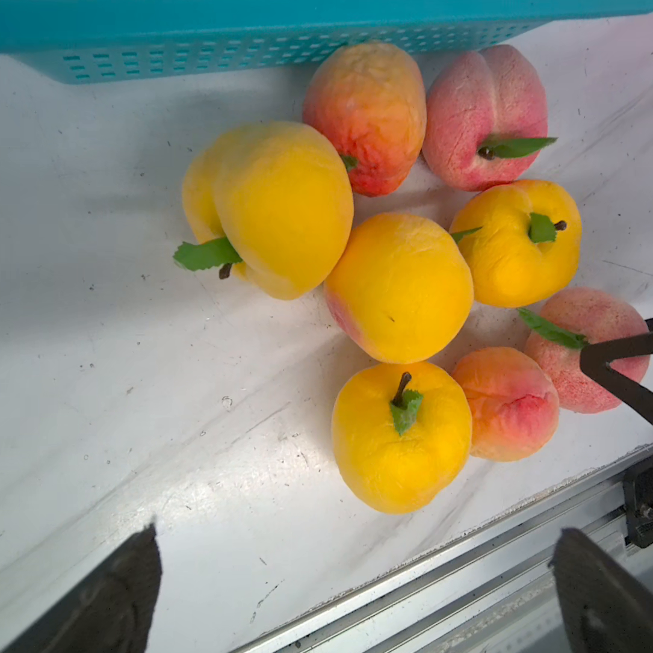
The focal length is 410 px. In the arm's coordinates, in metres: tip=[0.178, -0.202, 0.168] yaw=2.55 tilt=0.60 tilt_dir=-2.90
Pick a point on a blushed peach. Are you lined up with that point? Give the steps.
Blushed peach: at (510, 392)
Where the gripper would land if it went straight down: (234, 401)
Gap right in the picture ~ 0.144 m
Gap up in the picture ~ 0.004 m
Picture right, in the arm's axes = (cos(yaw), sin(yaw)) = (cos(2.55), sin(2.55)) = (-0.830, 0.558)
Picture up, in the arm's axes = (-sin(yaw), cos(yaw)) = (-0.558, -0.830)
Move = gap right * picture right + gap up * picture up = 0.144 * (-0.830, 0.558) + 0.004 * (-0.558, -0.830) = (-0.122, 0.077) m
Target = tip + move = (0.178, -0.202) + (-0.122, 0.077) = (0.056, -0.125) m
Length of the move = sqrt((-0.122)**2 + 0.077**2) = 0.144 m
Lined up (within 0.02 m)? 0.144 >= 0.02, so no
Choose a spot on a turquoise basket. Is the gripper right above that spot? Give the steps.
Turquoise basket: at (109, 16)
Where the gripper would land if it went straight down: (234, 401)
Gap right in the picture ~ -0.049 m
Gap up in the picture ~ 0.131 m
Picture right, in the arm's axes = (cos(yaw), sin(yaw)) = (cos(2.55), sin(2.55)) = (-0.830, 0.558)
Picture up, in the arm's axes = (-sin(yaw), cos(yaw)) = (-0.558, -0.830)
Move = gap right * picture right + gap up * picture up = -0.049 * (-0.830, 0.558) + 0.131 * (-0.558, -0.830) = (-0.032, -0.136) m
Target = tip + move = (0.178, -0.202) + (-0.032, -0.136) = (0.146, -0.338) m
Length of the move = sqrt((-0.032)**2 + (-0.136)**2) = 0.140 m
Lined up (within 0.02 m)? 0.140 >= 0.02, so no
